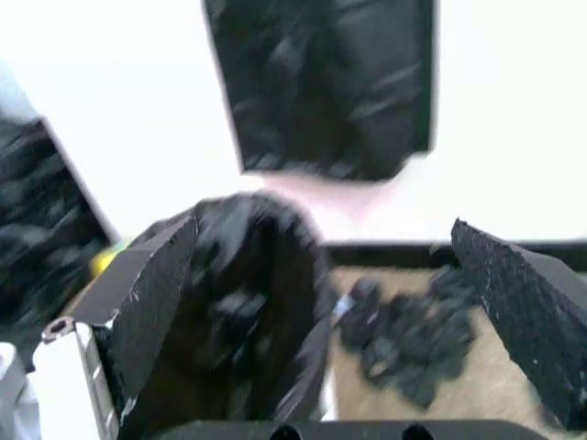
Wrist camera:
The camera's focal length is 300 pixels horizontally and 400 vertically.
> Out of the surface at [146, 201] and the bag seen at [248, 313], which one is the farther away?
The surface at [146, 201] is more distant.
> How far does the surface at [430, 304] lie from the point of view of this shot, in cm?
That's 51.7 centimeters.
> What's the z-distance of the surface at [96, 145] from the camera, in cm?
Close to 63.8 centimeters.
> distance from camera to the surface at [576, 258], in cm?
Its depth is about 47.7 centimeters.
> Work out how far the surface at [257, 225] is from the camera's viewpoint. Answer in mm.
It's about 357 millimeters away.
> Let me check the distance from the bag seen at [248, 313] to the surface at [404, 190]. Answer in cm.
About 30.5 centimeters.
